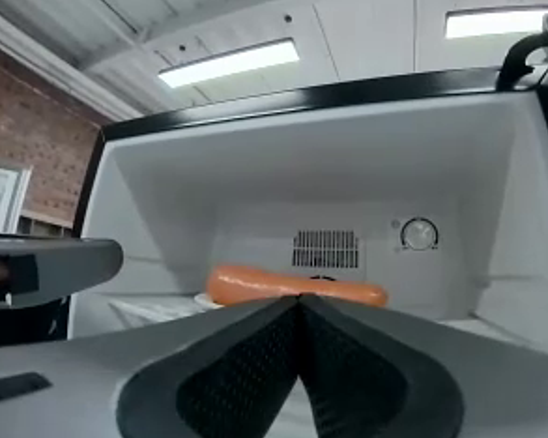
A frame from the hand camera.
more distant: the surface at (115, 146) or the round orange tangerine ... no round orange tangerine in this image
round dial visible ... true
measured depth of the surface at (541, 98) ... 126 millimetres
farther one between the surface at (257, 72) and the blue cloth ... not in this picture
